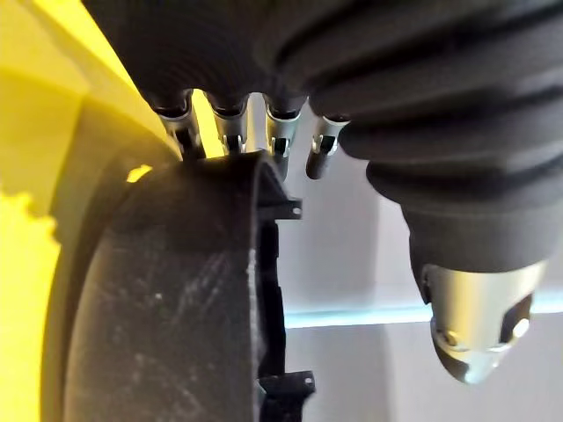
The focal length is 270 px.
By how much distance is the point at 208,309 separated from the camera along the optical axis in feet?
0.22

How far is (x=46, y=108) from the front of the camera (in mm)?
84

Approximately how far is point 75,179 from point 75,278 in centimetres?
3.3

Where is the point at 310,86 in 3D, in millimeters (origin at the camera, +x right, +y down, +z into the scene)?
(5, -33, 66)

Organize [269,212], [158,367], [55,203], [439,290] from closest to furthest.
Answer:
[158,367] → [55,203] → [439,290] → [269,212]

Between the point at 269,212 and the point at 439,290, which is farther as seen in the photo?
the point at 269,212

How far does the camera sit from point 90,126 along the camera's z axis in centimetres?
9.7

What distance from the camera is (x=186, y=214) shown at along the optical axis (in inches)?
3.18

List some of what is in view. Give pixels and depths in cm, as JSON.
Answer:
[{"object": "housing", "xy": [175, 299], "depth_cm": 6.8}]

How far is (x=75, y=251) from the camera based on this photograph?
0.09 metres

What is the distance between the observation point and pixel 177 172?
0.300ft

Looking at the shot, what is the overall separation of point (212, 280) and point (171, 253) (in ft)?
0.05

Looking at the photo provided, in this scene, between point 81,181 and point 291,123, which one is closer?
point 81,181

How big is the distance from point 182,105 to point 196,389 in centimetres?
9.2

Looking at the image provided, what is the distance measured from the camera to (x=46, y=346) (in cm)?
7.7

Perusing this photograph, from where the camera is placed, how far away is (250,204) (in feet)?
0.26

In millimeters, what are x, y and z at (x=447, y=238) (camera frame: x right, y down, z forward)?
(52, 6, 87)

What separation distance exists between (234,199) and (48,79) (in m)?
0.07
